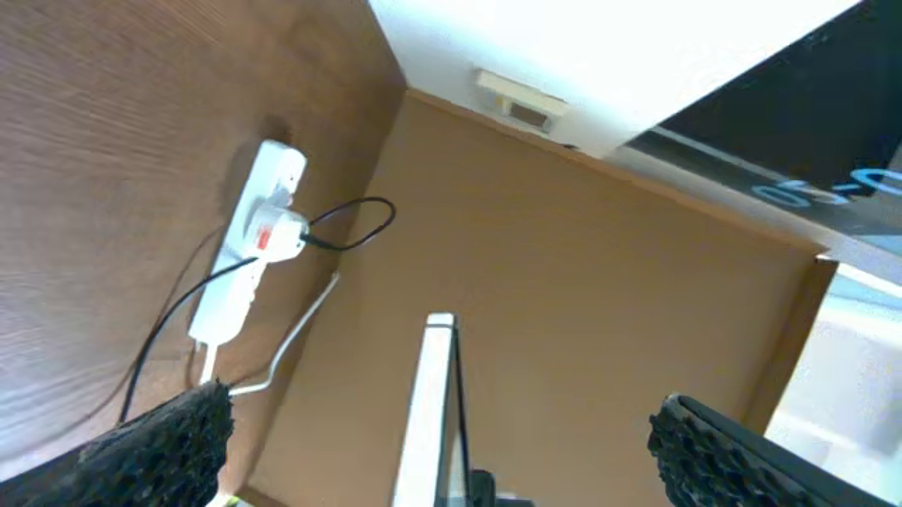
- Horizontal alignment with the white adapter block located at (223, 304) requires moving which way, left or right?
= left
- What is the remaining forward travel for the fingers to reach the white adapter block located at (223, 304) in cm? Number only.
= 29.8
